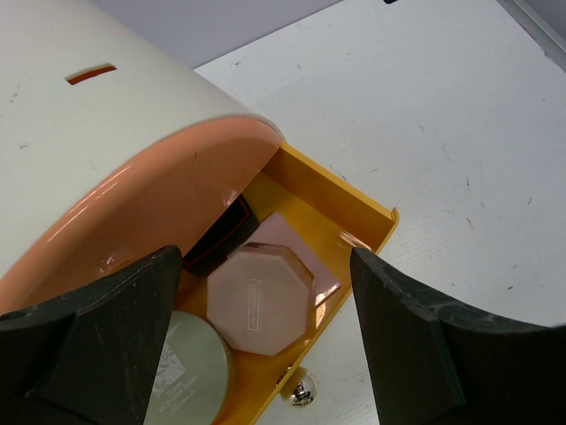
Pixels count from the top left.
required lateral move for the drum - Left.
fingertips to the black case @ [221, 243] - 10 centimeters.
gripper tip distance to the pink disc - 7 centimeters.
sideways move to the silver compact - Left by 4 centimeters.
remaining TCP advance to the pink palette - 7 centimeters.
